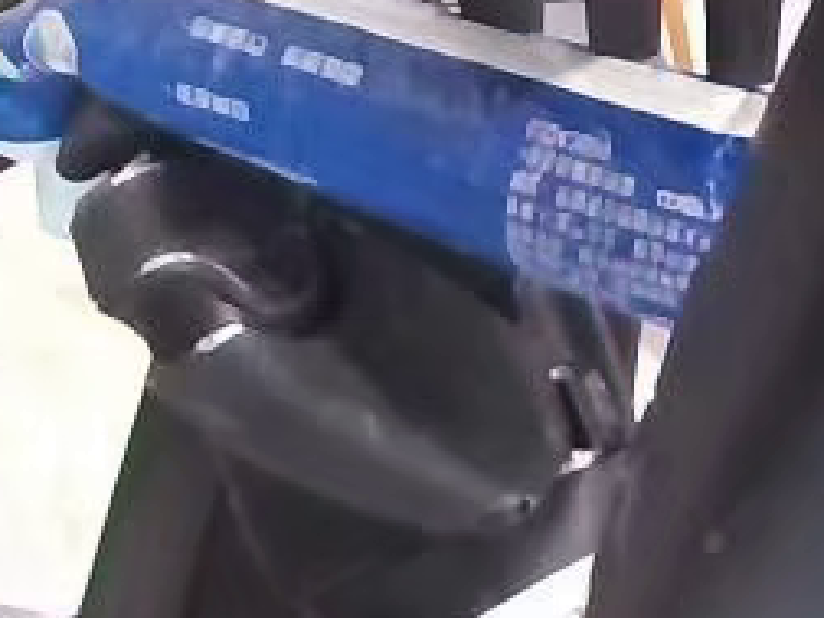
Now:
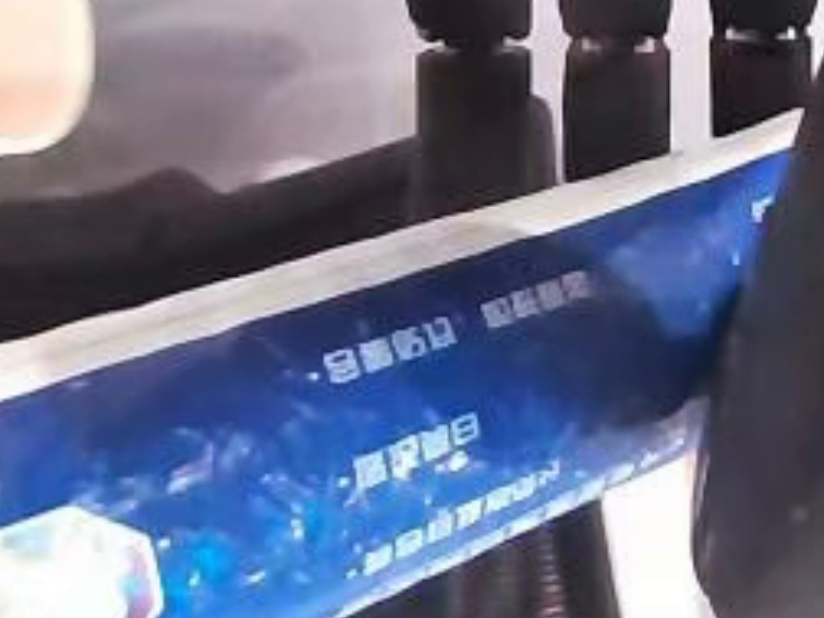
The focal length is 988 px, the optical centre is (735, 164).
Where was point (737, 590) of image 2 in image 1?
on the gripper
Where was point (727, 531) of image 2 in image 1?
on the gripper
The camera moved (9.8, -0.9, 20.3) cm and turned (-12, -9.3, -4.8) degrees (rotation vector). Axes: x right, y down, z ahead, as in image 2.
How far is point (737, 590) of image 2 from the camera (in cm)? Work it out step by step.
Same point in image 1: it moves with the camera, so can't triangulate
Depth ~ 10.8 cm
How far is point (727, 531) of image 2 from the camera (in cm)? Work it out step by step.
Same point in image 1: it moves with the camera, so can't triangulate
Depth ~ 10.0 cm
